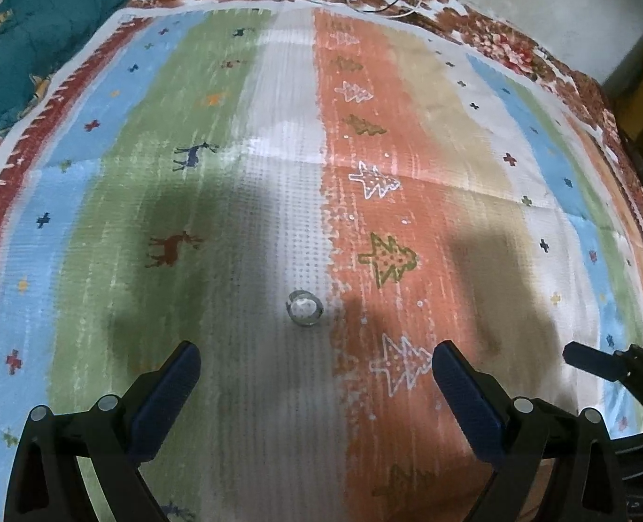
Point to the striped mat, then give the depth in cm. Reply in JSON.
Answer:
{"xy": [405, 217], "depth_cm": 20.9}

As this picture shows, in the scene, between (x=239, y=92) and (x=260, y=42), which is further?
(x=260, y=42)

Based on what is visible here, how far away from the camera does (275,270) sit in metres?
0.171

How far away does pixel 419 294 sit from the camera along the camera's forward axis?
7.25 inches

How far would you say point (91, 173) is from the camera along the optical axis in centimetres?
17.2

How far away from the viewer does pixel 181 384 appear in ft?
0.287

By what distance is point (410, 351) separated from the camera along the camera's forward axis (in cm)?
16.6

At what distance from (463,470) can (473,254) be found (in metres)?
0.163

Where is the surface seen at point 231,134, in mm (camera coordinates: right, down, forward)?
(-72, -103, 210)

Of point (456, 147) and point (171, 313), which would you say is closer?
point (171, 313)

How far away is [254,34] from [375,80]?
179 millimetres

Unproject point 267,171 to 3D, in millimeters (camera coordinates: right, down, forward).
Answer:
(-39, -66, 201)

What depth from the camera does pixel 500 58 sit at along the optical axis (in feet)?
1.604

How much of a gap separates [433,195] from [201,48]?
0.329 meters

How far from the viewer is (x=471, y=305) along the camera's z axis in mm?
189

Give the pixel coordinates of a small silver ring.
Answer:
(306, 307)

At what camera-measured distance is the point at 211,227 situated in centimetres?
17.4

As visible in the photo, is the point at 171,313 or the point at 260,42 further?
the point at 260,42

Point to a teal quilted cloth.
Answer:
(24,44)

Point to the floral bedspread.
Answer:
[507, 44]

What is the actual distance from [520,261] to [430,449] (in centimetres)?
18.0
